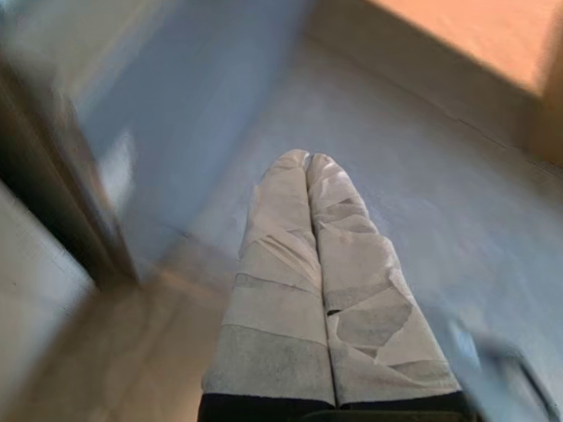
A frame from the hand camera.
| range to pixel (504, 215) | 115.5 cm. |
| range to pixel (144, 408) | 90.5 cm. |
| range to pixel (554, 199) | 120.1 cm. |
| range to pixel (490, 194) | 116.3 cm. |
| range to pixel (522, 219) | 116.9 cm. |
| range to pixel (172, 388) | 92.4 cm. |
